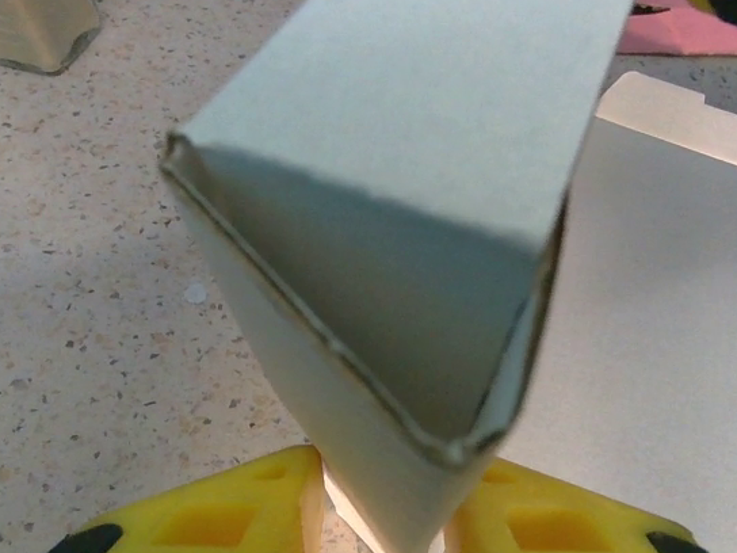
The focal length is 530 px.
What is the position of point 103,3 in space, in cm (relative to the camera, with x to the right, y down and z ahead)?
(-12.7, -13.1, 25.4)

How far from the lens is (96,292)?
172mm

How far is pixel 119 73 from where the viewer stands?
22.8 cm

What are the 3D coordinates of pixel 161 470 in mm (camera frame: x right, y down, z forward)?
(-57, 53, 144)

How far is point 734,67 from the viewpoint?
0.26m

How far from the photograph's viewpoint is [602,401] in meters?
0.16

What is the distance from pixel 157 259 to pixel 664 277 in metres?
0.18

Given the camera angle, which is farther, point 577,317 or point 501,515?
point 577,317

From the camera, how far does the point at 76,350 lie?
16.1 cm

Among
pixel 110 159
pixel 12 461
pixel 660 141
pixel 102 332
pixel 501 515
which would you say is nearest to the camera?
pixel 501 515

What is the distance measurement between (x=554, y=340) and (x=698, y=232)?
0.273 feet

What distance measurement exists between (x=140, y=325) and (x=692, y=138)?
0.785 ft

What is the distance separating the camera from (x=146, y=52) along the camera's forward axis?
0.24 meters

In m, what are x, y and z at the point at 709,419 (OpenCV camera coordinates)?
(0.107, 0.045, 0.162)

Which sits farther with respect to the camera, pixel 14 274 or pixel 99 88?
pixel 99 88

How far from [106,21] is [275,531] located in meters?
0.26

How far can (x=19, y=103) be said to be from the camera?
8.45 inches

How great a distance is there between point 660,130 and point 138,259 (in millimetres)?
224

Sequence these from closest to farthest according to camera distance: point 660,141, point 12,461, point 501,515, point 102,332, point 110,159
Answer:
point 501,515 < point 12,461 < point 102,332 < point 110,159 < point 660,141

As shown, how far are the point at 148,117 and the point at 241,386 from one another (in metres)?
0.12

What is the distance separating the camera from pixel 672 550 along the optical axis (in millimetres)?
59

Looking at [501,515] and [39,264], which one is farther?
[39,264]

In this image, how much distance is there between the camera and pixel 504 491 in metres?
0.07
